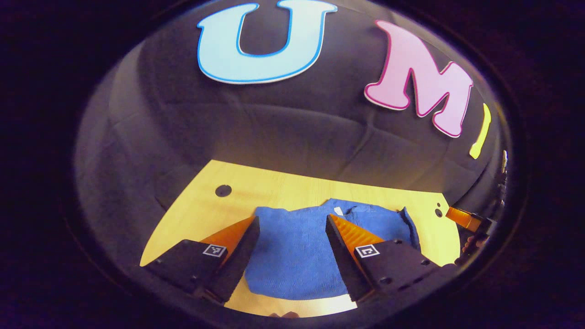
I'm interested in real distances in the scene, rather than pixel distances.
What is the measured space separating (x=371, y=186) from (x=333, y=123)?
0.330 meters

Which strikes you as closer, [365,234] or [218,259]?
[218,259]

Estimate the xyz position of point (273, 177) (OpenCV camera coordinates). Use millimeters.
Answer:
(-64, 34, 485)

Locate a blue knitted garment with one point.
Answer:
(295,249)

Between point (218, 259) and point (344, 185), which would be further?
point (344, 185)

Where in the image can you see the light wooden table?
(274, 188)

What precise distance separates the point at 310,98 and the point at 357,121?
0.115m

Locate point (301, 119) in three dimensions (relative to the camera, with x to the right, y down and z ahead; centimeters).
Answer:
(1.9, -12.0, 29.5)

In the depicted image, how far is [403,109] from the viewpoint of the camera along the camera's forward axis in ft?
0.723

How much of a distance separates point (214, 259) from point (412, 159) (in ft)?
1.591

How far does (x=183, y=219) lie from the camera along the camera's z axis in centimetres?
34.9

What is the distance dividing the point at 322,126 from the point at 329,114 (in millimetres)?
35

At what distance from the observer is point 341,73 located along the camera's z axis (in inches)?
7.68

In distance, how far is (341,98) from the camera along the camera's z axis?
23.9 centimetres

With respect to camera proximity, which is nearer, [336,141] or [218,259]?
[218,259]

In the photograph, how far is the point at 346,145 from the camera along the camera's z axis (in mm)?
340

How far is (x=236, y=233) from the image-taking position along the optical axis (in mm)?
105

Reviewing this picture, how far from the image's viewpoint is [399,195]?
17.92 inches

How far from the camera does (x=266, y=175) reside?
48.9cm
